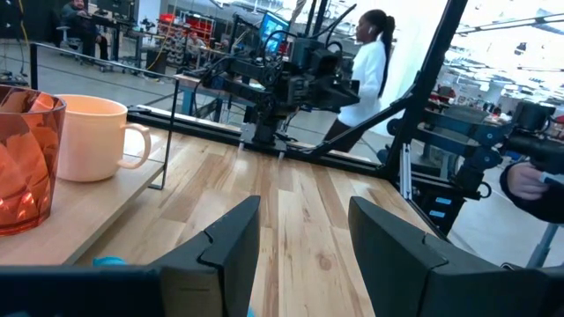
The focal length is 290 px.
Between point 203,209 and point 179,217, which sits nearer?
point 179,217

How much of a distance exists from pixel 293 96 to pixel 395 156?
1.185ft

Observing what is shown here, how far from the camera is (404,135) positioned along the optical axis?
76.7cm

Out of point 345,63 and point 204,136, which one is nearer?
point 345,63

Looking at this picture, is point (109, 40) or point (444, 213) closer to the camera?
point (444, 213)

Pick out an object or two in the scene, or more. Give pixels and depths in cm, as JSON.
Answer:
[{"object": "red ribbed cup", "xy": [21, 163], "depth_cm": 22.8}, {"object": "light orange mug", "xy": [88, 136], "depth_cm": 31.6}]

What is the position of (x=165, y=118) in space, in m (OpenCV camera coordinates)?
(-0.327, -0.118, 0.783)

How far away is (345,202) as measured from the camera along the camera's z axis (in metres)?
0.599

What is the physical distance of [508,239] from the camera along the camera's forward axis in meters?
2.774

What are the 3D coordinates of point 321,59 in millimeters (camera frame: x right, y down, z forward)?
(76, -209, 586)

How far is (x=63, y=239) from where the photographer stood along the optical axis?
0.853 ft

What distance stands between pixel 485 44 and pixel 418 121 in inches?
163.13

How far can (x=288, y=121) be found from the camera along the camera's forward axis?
765 mm

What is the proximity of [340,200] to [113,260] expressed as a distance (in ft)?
1.433

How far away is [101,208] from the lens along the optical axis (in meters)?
0.313

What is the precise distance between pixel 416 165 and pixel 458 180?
0.518ft

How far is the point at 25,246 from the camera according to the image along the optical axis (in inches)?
9.55

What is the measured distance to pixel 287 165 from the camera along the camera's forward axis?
722 millimetres
